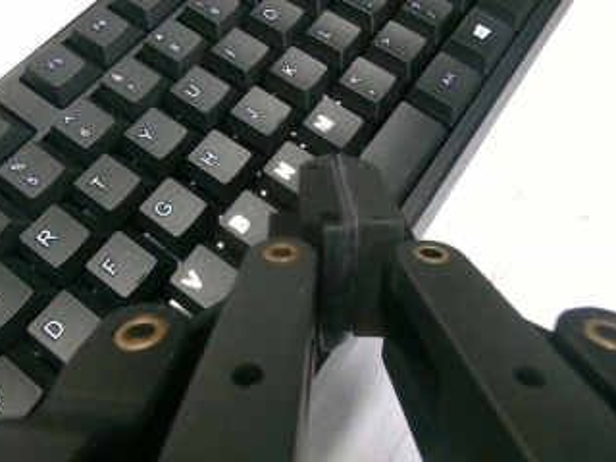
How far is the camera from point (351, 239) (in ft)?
0.267

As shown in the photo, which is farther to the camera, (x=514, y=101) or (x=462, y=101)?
(x=514, y=101)

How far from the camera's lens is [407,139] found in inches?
4.74

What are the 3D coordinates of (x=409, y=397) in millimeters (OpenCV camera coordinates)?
(19, 31, 77)

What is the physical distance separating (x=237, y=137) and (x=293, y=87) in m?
0.022

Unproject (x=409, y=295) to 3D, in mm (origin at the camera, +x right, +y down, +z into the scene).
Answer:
(17, 11, 71)

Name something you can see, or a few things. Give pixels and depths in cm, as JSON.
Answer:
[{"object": "keyboard", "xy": [135, 145], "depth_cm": 11.5}]

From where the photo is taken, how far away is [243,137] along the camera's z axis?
120 mm

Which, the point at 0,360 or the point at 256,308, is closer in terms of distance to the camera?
the point at 256,308

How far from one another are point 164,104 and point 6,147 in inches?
1.77

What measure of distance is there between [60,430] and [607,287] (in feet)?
0.463

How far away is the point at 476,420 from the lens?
0.053 metres

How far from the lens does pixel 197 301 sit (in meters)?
0.101

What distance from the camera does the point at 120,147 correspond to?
0.392 feet

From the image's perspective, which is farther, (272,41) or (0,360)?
(272,41)

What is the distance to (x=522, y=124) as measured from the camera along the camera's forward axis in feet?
0.479

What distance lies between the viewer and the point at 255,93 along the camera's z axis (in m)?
0.122

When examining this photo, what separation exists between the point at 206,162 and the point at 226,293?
0.037m
